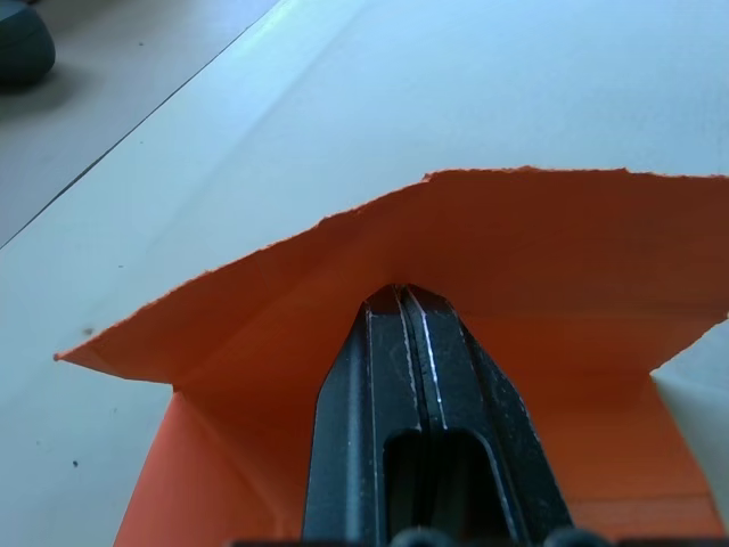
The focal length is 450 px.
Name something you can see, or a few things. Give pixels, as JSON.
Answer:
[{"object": "sheet", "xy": [513, 262]}]

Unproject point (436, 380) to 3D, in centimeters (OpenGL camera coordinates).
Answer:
(1.0, -1.5, -6.3)

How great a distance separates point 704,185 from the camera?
2.96 inches

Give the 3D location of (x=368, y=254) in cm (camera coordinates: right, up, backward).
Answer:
(0.1, 0.3, -8.6)

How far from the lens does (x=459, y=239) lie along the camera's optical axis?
0.086m

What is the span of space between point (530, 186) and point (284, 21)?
0.289m

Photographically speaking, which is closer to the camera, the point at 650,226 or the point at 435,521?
the point at 435,521

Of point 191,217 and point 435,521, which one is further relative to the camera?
point 191,217

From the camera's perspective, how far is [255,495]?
0.100 metres

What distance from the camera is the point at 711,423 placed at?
121 mm

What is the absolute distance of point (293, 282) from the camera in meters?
0.089

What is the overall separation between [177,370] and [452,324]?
2.58 inches

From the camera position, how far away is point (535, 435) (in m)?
0.063

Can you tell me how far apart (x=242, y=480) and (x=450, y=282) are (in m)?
0.065

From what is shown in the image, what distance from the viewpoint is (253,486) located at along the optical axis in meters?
0.101

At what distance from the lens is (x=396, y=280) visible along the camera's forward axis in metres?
0.094

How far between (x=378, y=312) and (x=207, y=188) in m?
0.146

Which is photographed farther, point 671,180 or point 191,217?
point 191,217
